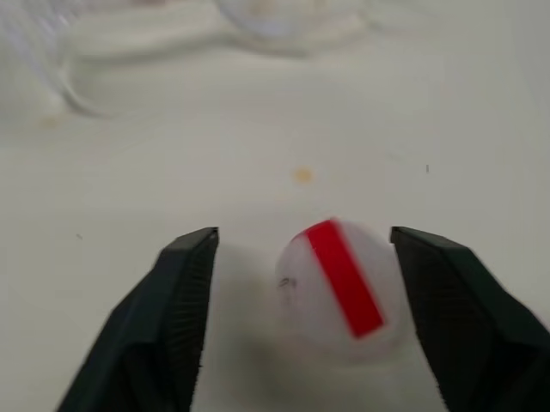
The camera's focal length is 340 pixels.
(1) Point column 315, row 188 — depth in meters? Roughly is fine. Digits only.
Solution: 0.13
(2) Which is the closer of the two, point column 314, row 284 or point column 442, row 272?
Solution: point column 442, row 272
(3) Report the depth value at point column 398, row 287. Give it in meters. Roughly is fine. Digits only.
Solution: 0.10
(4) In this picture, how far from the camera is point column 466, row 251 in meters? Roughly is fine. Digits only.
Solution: 0.08
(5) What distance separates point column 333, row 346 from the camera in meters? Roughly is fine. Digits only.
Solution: 0.09
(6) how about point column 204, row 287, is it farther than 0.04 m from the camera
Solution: yes
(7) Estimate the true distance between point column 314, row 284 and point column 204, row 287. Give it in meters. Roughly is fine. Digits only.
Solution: 0.03
